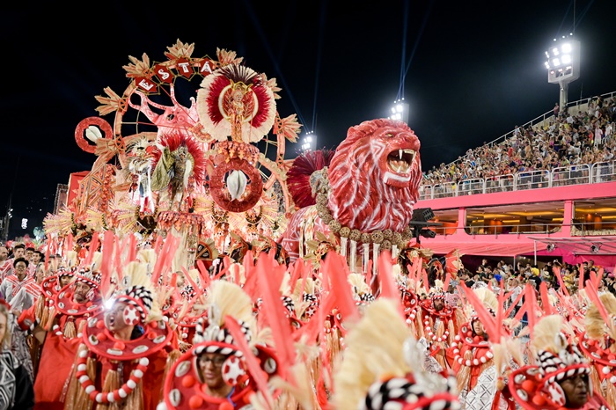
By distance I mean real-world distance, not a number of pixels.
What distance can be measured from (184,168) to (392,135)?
3.97 m

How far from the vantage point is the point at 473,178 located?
17.7 m

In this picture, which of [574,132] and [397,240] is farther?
[574,132]

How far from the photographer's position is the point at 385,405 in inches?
45.1

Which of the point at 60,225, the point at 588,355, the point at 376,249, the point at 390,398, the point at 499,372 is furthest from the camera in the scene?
the point at 60,225

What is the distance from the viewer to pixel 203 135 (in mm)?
10359

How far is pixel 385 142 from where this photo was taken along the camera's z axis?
5.15m

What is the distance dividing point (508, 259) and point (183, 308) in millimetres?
13994

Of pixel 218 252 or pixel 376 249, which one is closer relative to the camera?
pixel 376 249

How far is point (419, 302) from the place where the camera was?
4992mm

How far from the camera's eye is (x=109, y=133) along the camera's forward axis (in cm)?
1208

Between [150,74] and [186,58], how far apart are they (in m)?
0.87

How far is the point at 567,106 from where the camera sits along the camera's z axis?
59.9 ft

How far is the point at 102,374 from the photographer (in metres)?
2.57

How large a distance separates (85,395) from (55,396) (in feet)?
2.23

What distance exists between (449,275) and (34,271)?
16.2 ft

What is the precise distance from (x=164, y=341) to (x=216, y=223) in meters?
6.38

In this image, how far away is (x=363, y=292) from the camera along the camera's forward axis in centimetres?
406

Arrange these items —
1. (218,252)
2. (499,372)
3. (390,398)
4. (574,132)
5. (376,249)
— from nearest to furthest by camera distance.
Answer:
(390,398), (499,372), (376,249), (218,252), (574,132)

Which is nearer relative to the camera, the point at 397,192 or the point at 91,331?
the point at 91,331

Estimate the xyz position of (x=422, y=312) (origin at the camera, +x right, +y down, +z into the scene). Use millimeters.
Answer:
(1310, 1230, 5289)

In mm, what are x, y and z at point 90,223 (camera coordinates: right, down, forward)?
(-4889, 405, 10406)

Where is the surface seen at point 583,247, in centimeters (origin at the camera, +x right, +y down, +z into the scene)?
(650, 101, 1095)
